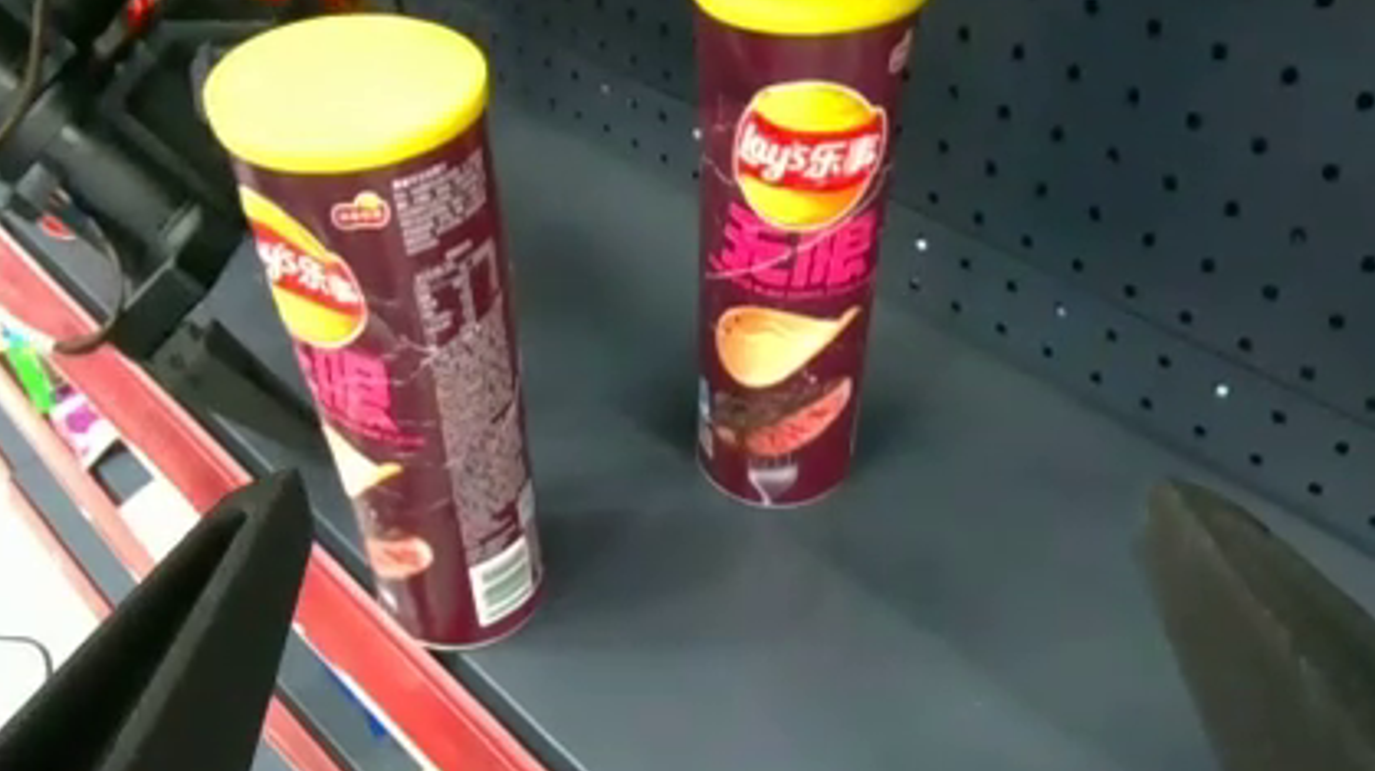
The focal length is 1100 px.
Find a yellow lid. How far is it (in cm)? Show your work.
Location: (346, 90)
Edge pixels: (205, 93), (487, 93)
Span in pixels = 487 - 205 = 282 px
Real span ≈ 7.0 cm
Distance = focal length * real span / span in pixels = 1100 * 7.0 / 282 = 27.3 cm
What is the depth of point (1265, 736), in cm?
9.7
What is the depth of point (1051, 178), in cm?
45.4
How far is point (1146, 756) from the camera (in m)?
0.376
